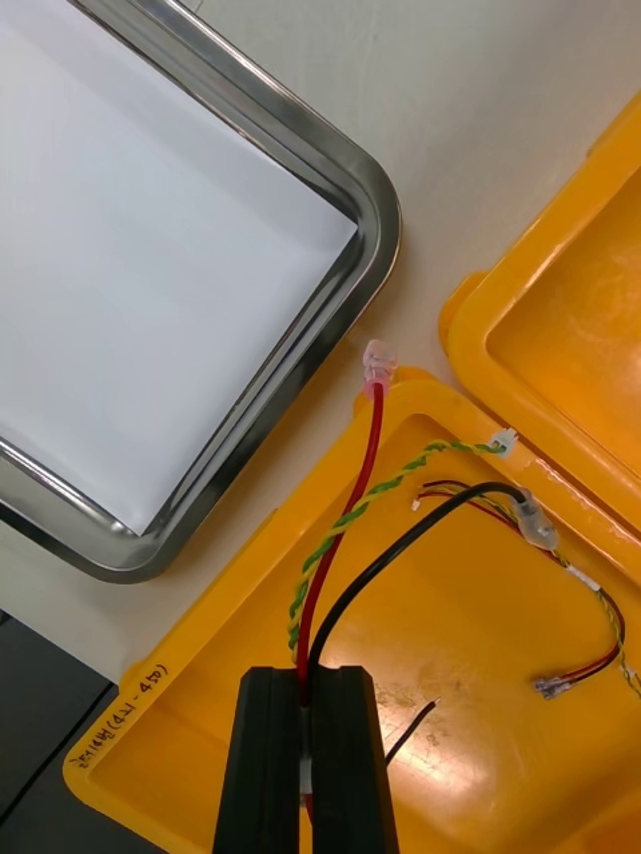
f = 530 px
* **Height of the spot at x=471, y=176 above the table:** 0 inches
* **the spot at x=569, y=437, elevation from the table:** 3 inches
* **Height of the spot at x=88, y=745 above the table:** 3 inches
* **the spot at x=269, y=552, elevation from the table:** 3 inches
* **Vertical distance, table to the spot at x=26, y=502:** 1 inch
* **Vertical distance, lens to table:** 11 inches
